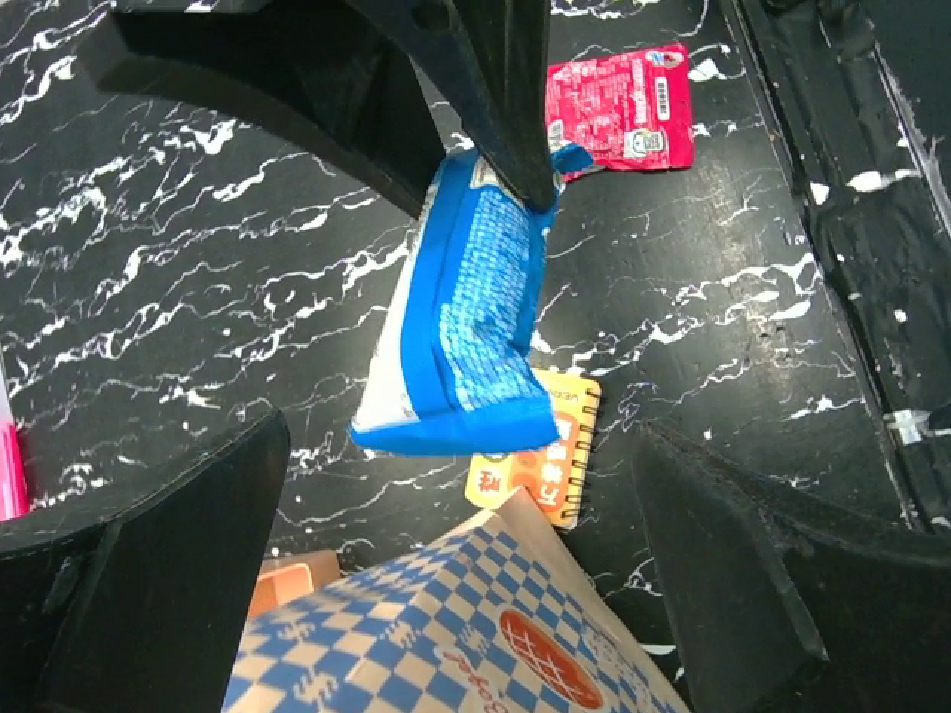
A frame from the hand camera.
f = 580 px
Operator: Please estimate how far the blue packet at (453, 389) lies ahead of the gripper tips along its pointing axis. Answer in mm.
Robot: Roughly 9 mm
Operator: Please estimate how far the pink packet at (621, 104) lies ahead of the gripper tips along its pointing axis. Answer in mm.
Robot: Roughly 321 mm
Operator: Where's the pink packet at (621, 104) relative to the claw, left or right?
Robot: Right
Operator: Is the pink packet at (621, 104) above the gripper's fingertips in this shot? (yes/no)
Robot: Yes
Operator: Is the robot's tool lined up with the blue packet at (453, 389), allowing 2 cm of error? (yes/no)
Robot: Yes
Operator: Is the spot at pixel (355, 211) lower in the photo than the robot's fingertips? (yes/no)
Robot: No
